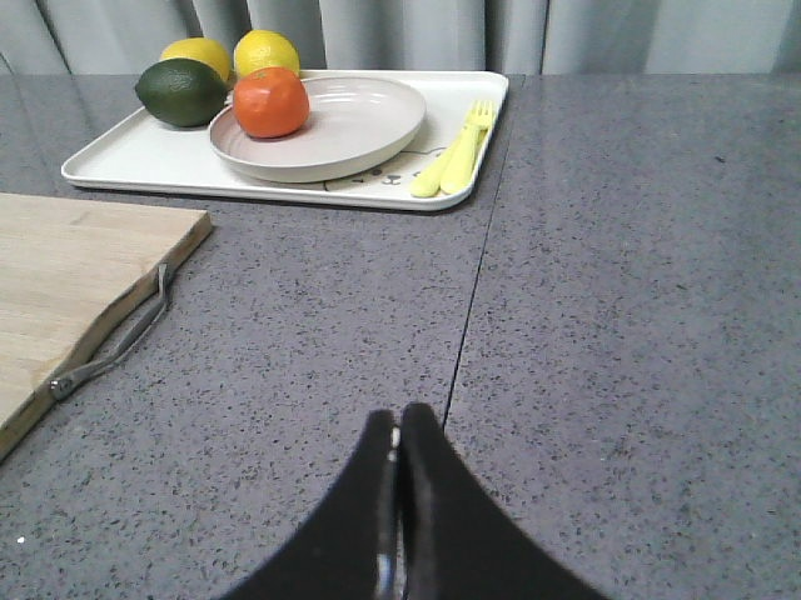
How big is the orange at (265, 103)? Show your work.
True size ≈ 6.9 cm
Edges: (233, 112), (306, 93)
Apparent size = √((306 - 233)² + (112 - 93)²) = 75 px
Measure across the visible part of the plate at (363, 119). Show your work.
True size ≈ 19.3 cm
Edges: (213, 147), (424, 111)
Apparent size = √((424 - 213)² + (147 - 111)²) = 214 px
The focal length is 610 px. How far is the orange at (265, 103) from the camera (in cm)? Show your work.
Distance = focal length × true size / apparent size = 610 × 6.9 / 75 = 56.1 cm
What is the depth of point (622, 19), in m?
0.652
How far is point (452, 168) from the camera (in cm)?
50.8
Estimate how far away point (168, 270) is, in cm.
42.6
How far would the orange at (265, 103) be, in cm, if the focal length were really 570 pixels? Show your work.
Distance = focal length × true size / apparent size = 570 × 6.9 / 75 = 52.4 cm
